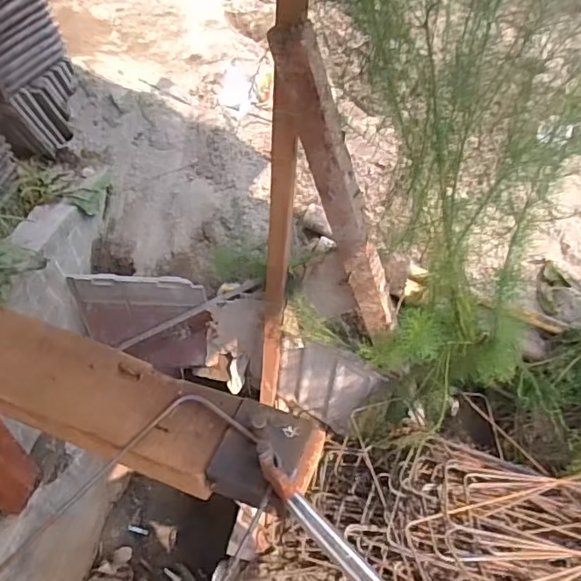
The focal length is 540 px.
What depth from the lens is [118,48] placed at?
76.99 inches

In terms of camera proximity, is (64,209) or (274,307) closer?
(274,307)

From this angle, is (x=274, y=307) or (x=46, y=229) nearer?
(x=274, y=307)

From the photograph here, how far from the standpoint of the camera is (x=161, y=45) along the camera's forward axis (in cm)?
198.4

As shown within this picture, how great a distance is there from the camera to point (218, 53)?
1.911 m

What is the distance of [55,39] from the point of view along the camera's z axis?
5.221 feet

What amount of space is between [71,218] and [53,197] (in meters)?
0.107

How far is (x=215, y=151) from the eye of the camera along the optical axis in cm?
160.4

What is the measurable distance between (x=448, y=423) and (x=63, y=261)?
116.3 cm

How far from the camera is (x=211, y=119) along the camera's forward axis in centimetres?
163.2

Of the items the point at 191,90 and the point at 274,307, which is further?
the point at 191,90

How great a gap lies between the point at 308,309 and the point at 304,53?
2.046 ft

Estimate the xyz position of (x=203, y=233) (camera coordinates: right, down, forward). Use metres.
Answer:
(-0.252, -0.166, 1.552)

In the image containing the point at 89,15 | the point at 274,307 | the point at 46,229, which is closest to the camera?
the point at 274,307

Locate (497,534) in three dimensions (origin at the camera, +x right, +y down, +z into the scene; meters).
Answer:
(0.401, 0.473, 1.044)

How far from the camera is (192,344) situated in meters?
1.591

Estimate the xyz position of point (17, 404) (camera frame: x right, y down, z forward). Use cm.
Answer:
(-32.6, 13.5, 64.1)

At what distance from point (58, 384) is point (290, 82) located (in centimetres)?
49.6

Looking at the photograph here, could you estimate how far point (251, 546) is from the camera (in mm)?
1324

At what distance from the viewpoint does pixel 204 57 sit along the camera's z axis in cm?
190.3

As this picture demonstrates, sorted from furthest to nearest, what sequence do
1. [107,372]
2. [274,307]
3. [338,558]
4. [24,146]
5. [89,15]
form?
[89,15] → [24,146] → [274,307] → [107,372] → [338,558]

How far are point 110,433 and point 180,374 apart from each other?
3.613 feet

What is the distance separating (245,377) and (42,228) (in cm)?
70.2
